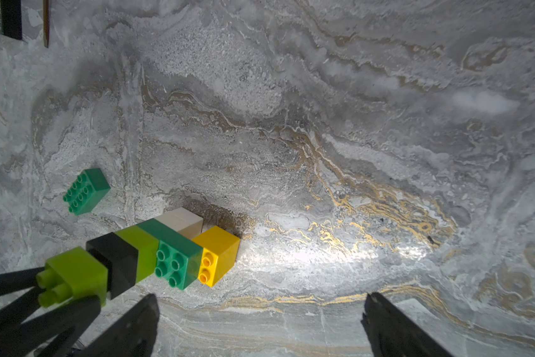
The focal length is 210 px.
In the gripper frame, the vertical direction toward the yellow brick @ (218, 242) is down.
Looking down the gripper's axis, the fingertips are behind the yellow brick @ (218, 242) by 9.5 cm.
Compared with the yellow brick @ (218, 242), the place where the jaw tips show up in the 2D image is lower.
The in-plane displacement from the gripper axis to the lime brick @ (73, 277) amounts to 12.6 cm left and 2.4 cm down.
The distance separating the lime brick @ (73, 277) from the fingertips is 13.3 cm.
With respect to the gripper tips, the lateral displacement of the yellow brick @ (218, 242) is 4.6 cm left.
